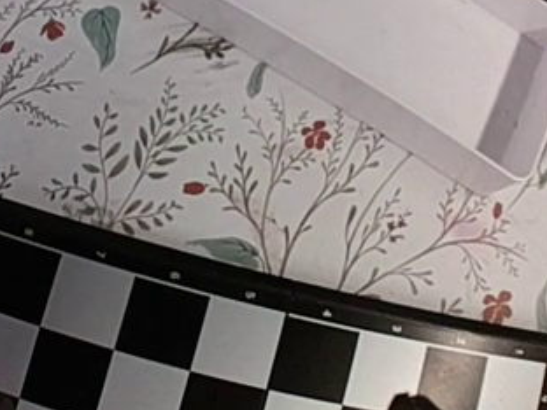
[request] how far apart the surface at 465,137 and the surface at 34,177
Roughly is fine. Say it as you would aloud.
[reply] Twenty-one centimetres.
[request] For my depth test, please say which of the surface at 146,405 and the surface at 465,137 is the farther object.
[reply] The surface at 465,137.
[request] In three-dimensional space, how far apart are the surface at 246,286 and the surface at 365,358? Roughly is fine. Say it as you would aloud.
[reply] Six centimetres.
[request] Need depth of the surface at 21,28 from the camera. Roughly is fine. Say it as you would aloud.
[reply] Twenty-six centimetres.
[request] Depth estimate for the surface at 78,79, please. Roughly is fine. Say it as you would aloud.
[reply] Twenty-six centimetres.
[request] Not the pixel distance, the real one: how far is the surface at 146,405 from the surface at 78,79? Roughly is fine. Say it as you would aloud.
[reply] Fifteen centimetres.
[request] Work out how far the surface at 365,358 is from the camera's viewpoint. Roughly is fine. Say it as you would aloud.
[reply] Twenty-five centimetres.
